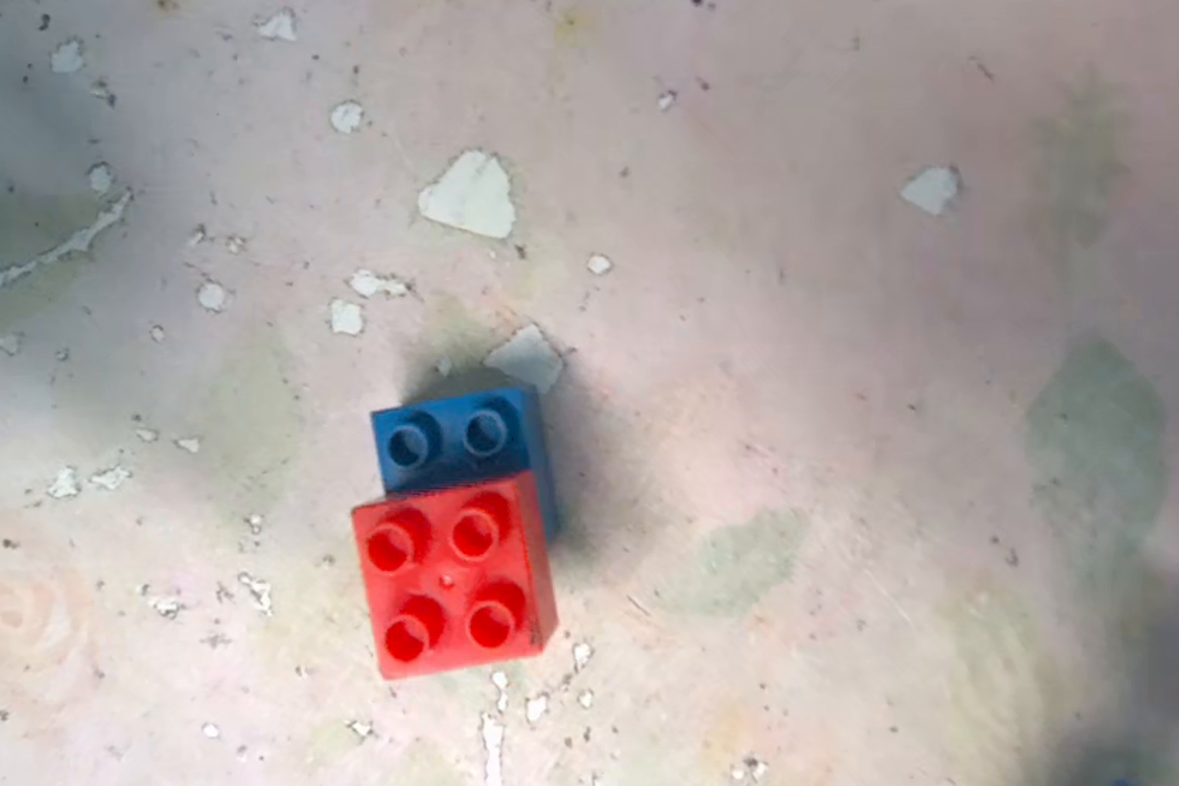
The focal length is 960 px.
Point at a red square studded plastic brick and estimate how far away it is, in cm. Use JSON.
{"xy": [451, 547], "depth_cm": 17.6}
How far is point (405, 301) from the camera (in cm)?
21.5
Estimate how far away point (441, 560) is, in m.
0.18
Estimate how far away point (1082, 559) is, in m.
0.21
